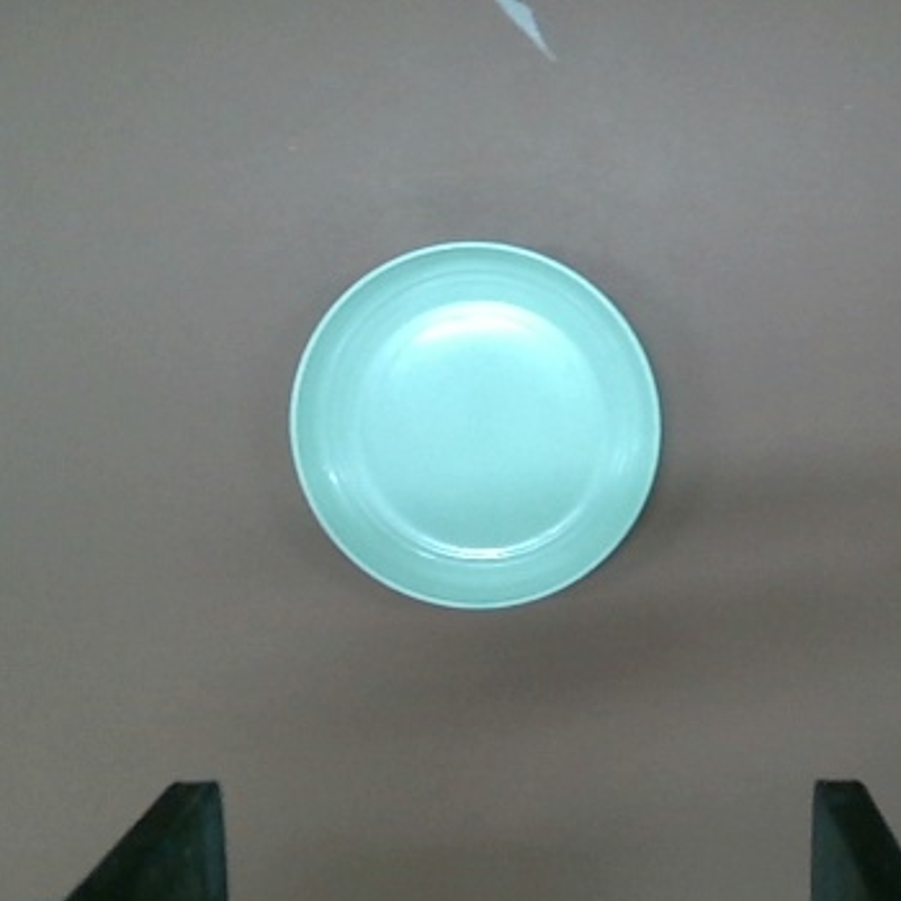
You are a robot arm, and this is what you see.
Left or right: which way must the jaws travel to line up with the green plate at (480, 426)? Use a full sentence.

From the hand's current position, the green plate is to the left.

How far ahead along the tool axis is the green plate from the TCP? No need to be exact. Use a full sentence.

Looking down the gripper's axis, the fingertips are behind the green plate by 39 cm.

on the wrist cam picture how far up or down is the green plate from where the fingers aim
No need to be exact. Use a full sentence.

To line the gripper up with the green plate in its own frame, it must move 3 cm up.

